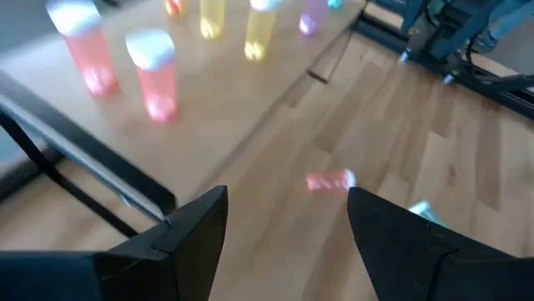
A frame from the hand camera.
Is it false that the yellow bottle seen at (x=209, y=13) is closer to the camera than the white cap seen at (x=148, y=43)?
Answer: yes
Suppose a depth-based mist overlay is applied to the picture. Which of the yellow bottle seen at (x=209, y=13) or the white cap seen at (x=148, y=43) would be hidden more by the mist?
Answer: the yellow bottle
Interpolating halfway from the pink bottle seen at (x=75, y=16) toward the yellow bottle seen at (x=209, y=13), is the new point to the right or left of where you started?
Answer: right
If a laser pointer's dot moved from the yellow bottle seen at (x=209, y=13) to the pink bottle seen at (x=75, y=16) on a screen displaying this picture, would it travel right or left?
Answer: left
